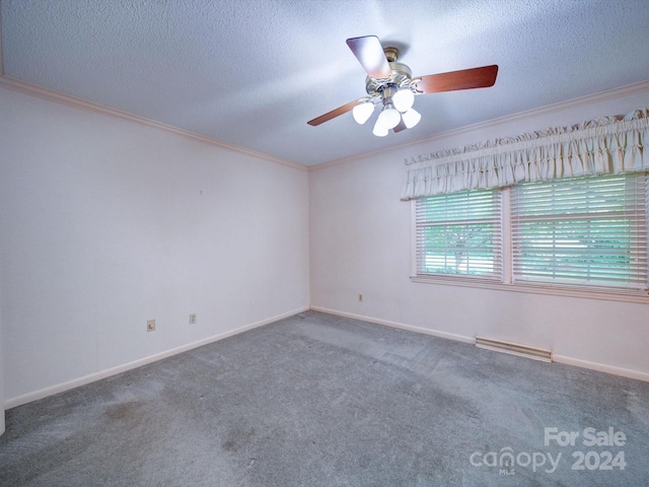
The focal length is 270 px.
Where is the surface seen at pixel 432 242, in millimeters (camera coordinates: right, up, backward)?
(1333, 6, -3338)

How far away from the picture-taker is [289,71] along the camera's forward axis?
6.42ft

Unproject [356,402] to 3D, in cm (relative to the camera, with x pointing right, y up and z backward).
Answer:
(24, -118, -201)

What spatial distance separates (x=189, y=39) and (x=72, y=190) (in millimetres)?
1636

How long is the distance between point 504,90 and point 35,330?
4223mm

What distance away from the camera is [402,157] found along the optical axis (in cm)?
353

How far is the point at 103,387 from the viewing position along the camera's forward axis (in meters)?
2.26

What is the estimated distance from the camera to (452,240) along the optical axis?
10.5 feet

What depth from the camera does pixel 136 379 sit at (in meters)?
2.37

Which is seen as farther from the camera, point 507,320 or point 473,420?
point 507,320

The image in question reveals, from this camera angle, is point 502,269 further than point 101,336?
Yes

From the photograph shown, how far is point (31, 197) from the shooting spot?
208cm

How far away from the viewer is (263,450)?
157 cm

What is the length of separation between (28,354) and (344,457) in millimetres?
2454

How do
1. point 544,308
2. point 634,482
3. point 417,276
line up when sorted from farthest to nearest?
1. point 417,276
2. point 544,308
3. point 634,482

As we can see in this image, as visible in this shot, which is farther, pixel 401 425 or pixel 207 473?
pixel 401 425

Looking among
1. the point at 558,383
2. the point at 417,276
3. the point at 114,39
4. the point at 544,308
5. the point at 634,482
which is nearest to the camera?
the point at 634,482

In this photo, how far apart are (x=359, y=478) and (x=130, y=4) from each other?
271cm

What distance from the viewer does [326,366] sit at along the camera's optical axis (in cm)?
256

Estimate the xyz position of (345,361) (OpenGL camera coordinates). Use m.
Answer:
(0.20, -1.16, -2.66)

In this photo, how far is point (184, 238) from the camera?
2971 mm

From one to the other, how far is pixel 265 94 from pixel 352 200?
2.07 m

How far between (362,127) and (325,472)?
2930 millimetres
